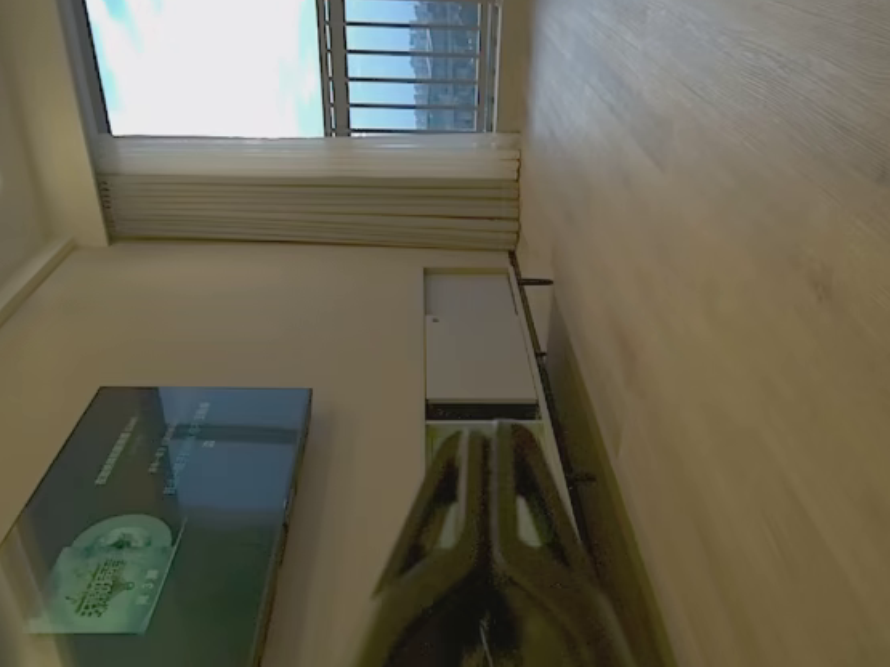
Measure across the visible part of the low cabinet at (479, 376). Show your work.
Physical size ≈ 33.1 cm
Edge pixels: (425, 376), (541, 376)
Size in pixels = 541 − 425 = 116 px
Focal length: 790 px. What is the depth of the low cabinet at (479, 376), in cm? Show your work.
Depth = focal length × physical size / size in pixels = 790 × 33.1 / 116 = 225.4 cm
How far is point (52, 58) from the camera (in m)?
3.84
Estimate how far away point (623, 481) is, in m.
2.03
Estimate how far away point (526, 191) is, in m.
3.76
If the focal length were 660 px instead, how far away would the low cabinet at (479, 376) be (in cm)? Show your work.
Depth = focal length × physical size / size in pixels = 660 × 33.1 / 116 = 188.3 cm
